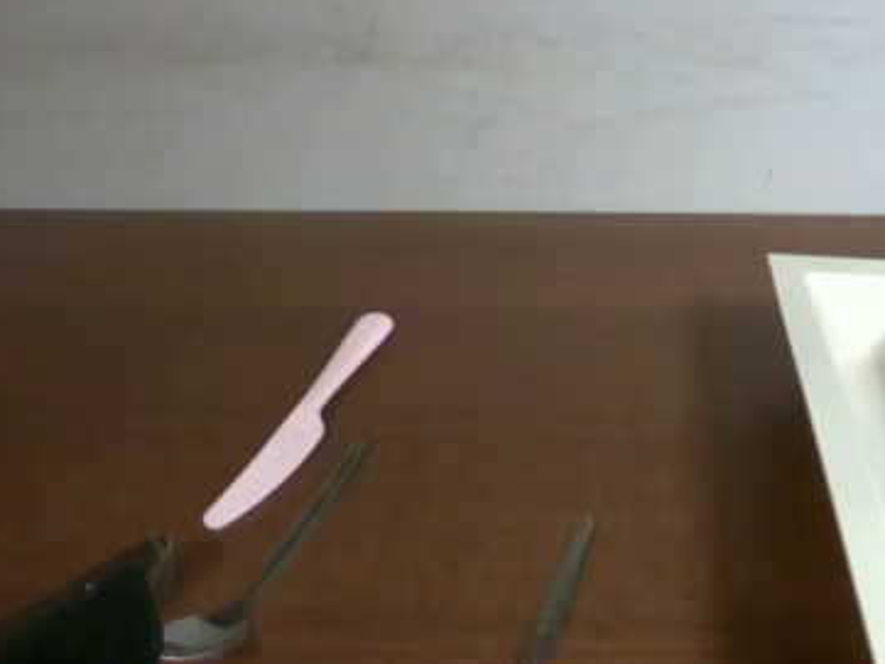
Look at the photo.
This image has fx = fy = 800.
the spoon at x=207, y=635 height off gripper centerline, wrist view: down 6 inches
fingertip-to-pink knife distance: 12 inches
depth of the spoon at x=207, y=635: 11 inches
the utensil handle at x=371, y=329 distance (gripper tips): 15 inches
